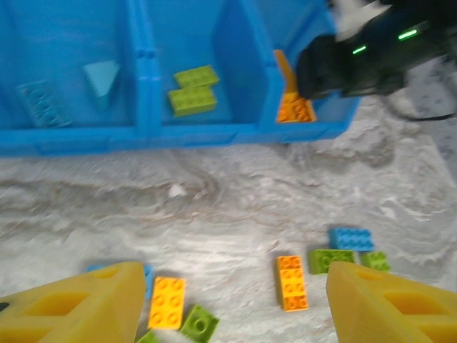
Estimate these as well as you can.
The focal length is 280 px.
Prompt: What's the lime green brick at pixel (188, 101)'s width? Give it in centimeters. Number only.
Response: 3.5

Prompt: What is the maximum extent of the lime green brick at pixel (188, 101)? Give it in centimeters. Number only.
Response: 6.4

